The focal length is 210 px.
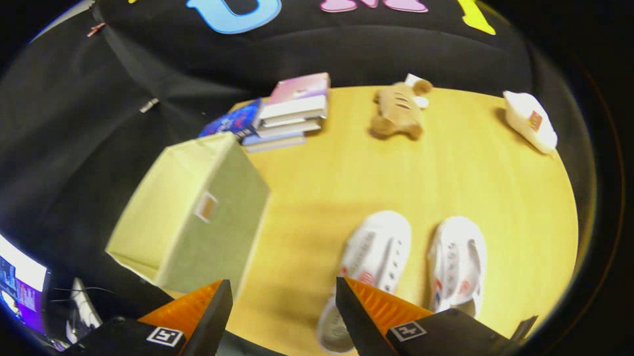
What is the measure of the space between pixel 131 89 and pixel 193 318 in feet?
3.817

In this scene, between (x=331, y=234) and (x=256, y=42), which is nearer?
(x=331, y=234)

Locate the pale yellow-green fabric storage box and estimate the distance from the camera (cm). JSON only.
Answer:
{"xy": [193, 214], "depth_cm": 23.0}

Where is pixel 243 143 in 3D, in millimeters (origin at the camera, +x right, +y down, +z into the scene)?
(-189, -105, 533)

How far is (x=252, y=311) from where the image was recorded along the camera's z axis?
280 mm

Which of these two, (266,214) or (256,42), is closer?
(266,214)

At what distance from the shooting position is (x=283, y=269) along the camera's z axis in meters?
0.324

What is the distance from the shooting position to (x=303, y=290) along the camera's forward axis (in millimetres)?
291

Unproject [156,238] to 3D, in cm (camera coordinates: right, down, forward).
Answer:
(-32.8, 13.9, 33.7)

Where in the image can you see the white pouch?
(531,120)

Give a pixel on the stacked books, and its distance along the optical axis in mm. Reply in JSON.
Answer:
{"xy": [288, 115], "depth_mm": 470}

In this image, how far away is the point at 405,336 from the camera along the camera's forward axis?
5.8 cm

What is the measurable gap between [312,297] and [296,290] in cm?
3.0

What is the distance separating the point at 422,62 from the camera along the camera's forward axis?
56.7 centimetres

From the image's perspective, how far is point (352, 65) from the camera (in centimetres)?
65.6

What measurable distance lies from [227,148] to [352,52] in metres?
0.596

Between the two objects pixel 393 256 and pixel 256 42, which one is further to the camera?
pixel 256 42

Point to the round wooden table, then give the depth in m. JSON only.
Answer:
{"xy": [344, 168], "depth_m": 0.440}

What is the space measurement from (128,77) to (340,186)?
3.722ft

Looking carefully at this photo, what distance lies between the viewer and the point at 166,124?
0.862 m

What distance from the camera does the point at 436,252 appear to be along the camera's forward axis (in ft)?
0.846

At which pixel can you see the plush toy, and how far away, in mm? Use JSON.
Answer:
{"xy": [398, 112], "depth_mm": 424}
